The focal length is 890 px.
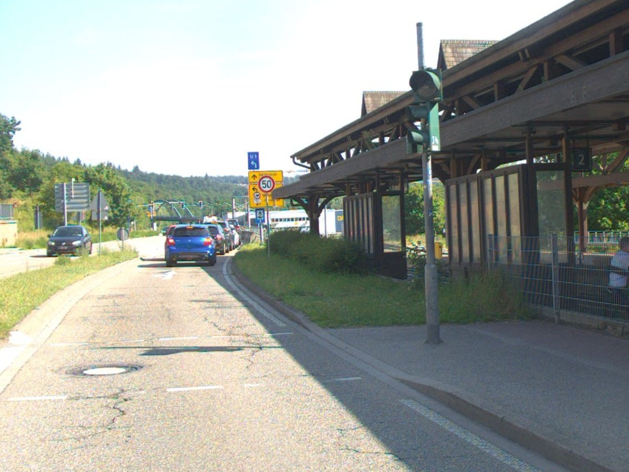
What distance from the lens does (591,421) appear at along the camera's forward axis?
20.3ft

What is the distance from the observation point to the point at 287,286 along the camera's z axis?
60.6ft

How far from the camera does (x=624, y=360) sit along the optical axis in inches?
362

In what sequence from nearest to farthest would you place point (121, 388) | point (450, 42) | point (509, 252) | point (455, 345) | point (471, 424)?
1. point (471, 424)
2. point (121, 388)
3. point (455, 345)
4. point (509, 252)
5. point (450, 42)

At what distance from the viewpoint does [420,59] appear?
1096cm

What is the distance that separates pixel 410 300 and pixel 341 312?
5.23 ft

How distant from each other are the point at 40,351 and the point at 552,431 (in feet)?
25.0

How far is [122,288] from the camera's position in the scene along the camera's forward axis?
22.6m

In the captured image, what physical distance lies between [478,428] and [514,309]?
283 inches

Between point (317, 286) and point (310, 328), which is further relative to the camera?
point (317, 286)

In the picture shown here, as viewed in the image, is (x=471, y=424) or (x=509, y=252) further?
(x=509, y=252)

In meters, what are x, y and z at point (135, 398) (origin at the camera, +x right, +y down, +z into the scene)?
(-1.59, 1.38, 8.22)

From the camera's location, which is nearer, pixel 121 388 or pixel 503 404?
pixel 503 404

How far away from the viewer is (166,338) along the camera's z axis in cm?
1241

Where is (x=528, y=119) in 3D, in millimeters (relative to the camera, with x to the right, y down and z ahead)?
(3144, -1634, 12924)

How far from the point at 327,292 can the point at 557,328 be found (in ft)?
19.5

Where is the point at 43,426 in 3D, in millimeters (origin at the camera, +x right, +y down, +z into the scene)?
(-2110, 1419, 7247)

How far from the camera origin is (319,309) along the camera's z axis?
14.1 meters

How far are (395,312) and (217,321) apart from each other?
9.52 ft

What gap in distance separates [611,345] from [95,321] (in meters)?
8.44

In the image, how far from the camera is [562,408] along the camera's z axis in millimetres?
6797

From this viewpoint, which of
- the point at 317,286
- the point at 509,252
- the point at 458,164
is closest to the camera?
the point at 509,252

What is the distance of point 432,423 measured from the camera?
689 centimetres
